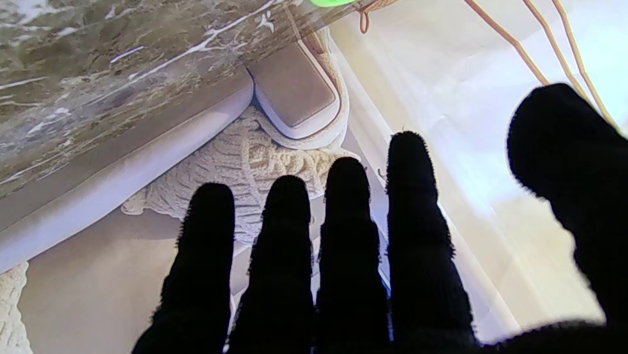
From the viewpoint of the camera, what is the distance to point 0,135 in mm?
289

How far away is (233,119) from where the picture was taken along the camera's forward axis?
48.7 cm

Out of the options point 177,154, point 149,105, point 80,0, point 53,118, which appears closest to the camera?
point 80,0

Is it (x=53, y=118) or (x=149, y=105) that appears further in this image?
(x=149, y=105)

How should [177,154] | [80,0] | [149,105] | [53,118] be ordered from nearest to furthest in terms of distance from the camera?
[80,0] < [53,118] < [149,105] < [177,154]

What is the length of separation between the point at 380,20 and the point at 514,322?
0.47 m

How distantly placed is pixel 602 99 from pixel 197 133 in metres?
0.66

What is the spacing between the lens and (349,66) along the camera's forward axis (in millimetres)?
493

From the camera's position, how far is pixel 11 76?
8.42 inches

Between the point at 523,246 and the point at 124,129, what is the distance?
0.56 metres

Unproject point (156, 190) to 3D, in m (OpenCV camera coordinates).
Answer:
(-0.210, 0.016, 0.482)

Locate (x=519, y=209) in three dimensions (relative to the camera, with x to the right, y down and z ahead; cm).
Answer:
(29.3, 4.6, 48.2)

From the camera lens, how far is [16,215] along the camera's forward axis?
47.7cm

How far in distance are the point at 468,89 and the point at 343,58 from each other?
192 mm

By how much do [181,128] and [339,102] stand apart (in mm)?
215

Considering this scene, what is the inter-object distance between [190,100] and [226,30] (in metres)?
0.18

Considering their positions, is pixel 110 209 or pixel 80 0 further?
pixel 110 209

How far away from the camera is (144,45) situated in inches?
10.24

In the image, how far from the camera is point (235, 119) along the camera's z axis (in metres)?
0.49

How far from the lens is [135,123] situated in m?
0.45

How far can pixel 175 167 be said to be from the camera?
0.48 m

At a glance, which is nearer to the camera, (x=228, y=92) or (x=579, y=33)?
(x=228, y=92)

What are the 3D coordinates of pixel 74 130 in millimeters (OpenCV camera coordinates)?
(-246, -49, 371)
